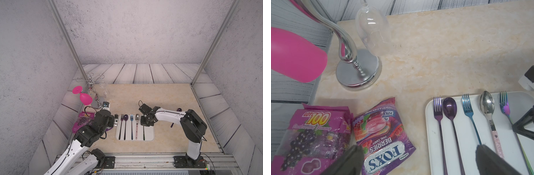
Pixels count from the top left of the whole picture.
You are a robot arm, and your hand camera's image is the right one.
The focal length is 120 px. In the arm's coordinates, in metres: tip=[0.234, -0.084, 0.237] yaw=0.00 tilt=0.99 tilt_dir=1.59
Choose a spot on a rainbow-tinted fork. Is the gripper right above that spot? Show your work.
Rainbow-tinted fork: at (505, 107)
Going straight down, the gripper lands at: (416, 150)
Offset right in the image ≈ 0.234 m
Offset up in the image ≈ 0.094 m
Image right, in the arm's axes = (cos(yaw), sin(yaw)) = (cos(0.00), sin(0.00)) = (1.000, 0.000)
Image up, in the arm's axes = (-sin(yaw), cos(yaw)) = (0.000, 1.000)
Move = offset right * image right + offset up * image up = 0.234 * (1.000, 0.000) + 0.094 * (0.000, 1.000) = (0.234, 0.094) m
Target = tip + move = (0.234, -0.084) + (0.234, 0.094) = (0.468, 0.010) m
Distance to move = sqrt(0.234^2 + 0.094^2) = 0.252 m
Lined up (within 0.02 m)? 0.252 >= 0.02, so no
